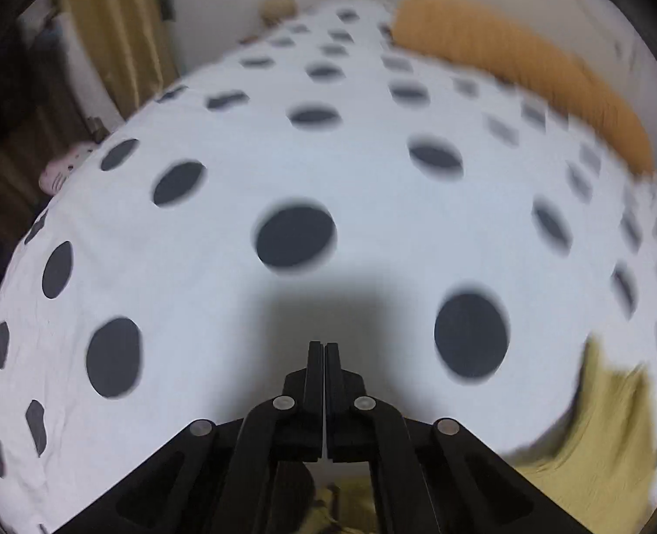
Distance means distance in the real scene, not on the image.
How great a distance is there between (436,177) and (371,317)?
13.5 cm

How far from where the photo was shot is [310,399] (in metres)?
0.078

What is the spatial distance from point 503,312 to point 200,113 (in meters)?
0.360

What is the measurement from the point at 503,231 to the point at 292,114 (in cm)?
22.5

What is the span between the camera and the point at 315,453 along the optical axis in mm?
60

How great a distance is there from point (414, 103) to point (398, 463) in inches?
13.24

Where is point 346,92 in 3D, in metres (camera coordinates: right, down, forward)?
(0.022, -0.208, 0.269)

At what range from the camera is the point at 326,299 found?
0.153 metres

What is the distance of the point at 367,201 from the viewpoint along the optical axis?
18.7 centimetres

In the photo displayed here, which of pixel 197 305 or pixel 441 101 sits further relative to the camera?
pixel 441 101

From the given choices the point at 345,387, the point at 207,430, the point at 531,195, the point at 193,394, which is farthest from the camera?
the point at 531,195

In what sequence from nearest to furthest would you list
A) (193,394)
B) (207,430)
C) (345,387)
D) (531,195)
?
1. (207,430)
2. (345,387)
3. (193,394)
4. (531,195)

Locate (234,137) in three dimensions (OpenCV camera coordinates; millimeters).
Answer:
(-89, -125, 224)

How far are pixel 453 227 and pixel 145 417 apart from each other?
0.810 feet

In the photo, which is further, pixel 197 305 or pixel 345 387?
pixel 197 305

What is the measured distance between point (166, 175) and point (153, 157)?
0.050 metres

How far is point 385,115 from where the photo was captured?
0.801 feet

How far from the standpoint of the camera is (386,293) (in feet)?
0.510

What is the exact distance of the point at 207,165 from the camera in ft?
0.673

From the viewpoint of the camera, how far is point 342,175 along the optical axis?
0.198 metres

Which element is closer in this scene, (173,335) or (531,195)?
(173,335)

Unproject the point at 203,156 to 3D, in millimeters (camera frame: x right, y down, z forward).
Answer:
(-113, -103, 212)

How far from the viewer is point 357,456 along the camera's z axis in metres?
0.061
